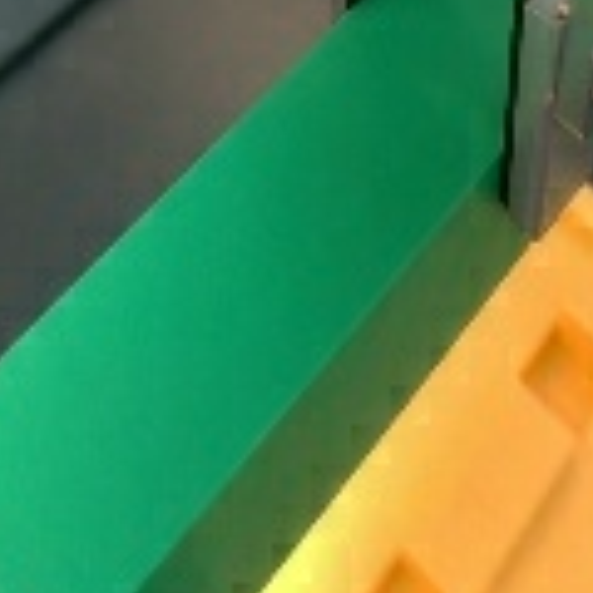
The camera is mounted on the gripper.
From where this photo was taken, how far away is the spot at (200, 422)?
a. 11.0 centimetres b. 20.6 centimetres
a
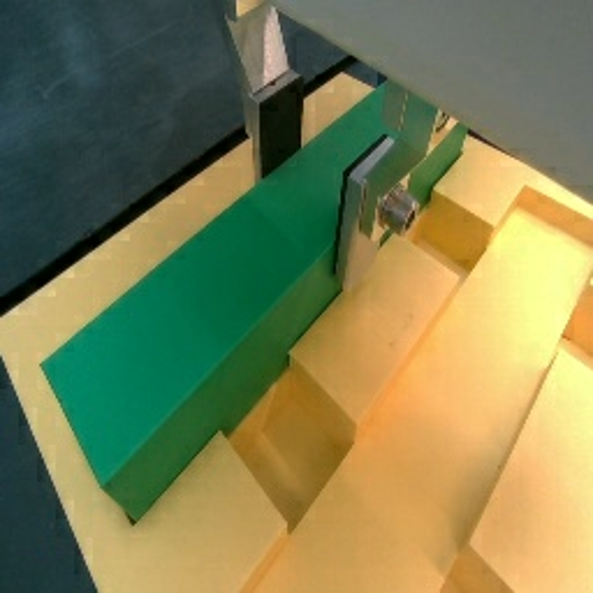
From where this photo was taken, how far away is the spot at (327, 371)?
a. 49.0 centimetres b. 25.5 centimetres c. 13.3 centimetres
c
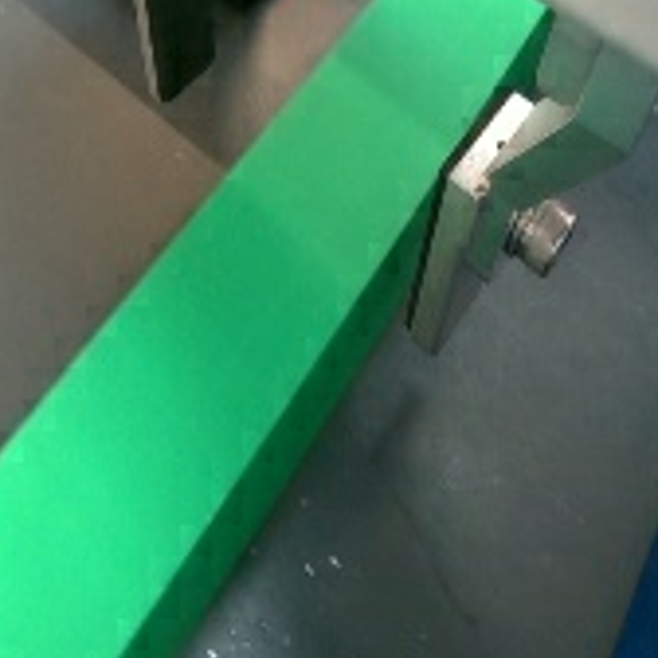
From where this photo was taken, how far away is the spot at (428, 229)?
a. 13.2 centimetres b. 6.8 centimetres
a
